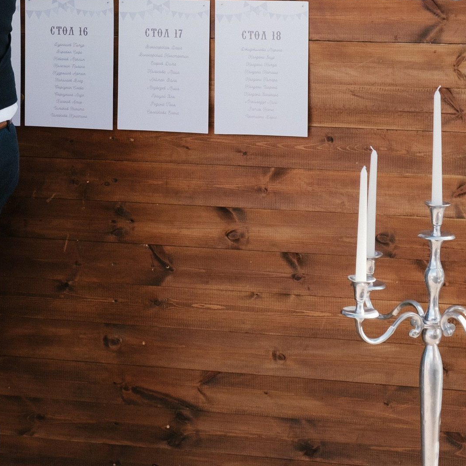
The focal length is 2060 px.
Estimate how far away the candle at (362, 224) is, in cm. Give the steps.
Edges: (362, 167), (360, 281)
Real size: about 22.4 cm
Size in pixels = sqrt((362 - 360)^2 + (281 - 167)^2) = 114 px
Depth = focal length * real size / size in pixels = 2060 * 22.4 / 114 = 404.8 cm
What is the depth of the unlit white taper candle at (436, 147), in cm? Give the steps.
Edges: (437, 89), (437, 205)
Real size: about 23.1 cm
Size in pixels = 205 - 89 = 116 px
Depth = focal length * real size / size in pixels = 2060 * 23.1 / 116 = 410.2 cm
